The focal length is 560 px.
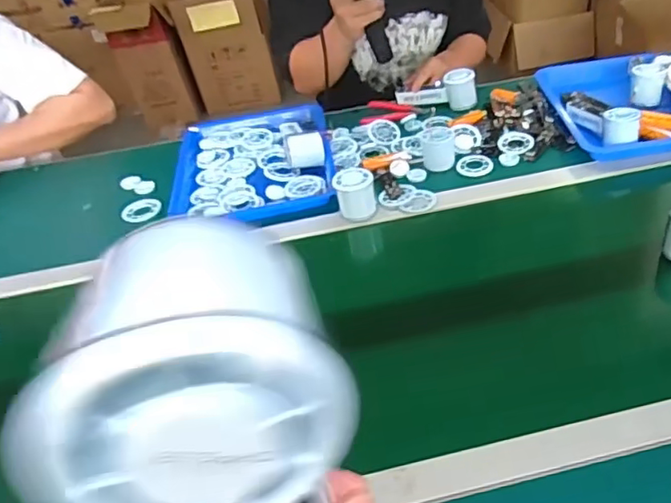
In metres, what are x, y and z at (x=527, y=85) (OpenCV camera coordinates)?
(0.372, -0.316, 1.054)

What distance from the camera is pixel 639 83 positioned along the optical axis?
89.9 centimetres

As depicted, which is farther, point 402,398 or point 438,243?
point 438,243

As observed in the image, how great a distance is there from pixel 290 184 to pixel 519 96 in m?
0.454

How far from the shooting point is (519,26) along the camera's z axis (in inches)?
104.23

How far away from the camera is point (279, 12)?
47.82 inches

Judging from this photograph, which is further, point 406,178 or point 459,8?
point 459,8

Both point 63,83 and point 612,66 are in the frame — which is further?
point 63,83

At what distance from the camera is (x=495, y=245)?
1187mm

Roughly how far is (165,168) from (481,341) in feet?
2.265

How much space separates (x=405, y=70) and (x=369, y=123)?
0.285 m

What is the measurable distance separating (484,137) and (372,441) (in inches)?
22.31

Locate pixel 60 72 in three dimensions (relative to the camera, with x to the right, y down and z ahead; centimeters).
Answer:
(-48.6, -32.1, 118.3)

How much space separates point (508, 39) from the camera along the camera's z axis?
2.669 m

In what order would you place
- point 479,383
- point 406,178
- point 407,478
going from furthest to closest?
point 406,178, point 479,383, point 407,478

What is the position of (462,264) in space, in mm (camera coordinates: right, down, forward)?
(273, 30, 1164)

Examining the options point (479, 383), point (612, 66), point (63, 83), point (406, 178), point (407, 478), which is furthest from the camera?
point (63, 83)

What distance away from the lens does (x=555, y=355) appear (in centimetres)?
54.1

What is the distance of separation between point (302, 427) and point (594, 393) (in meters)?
0.488

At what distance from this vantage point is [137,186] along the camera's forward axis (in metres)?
1.033

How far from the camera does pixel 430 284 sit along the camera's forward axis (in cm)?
118.2

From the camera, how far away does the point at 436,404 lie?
1.911 feet

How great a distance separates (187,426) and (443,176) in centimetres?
81.4
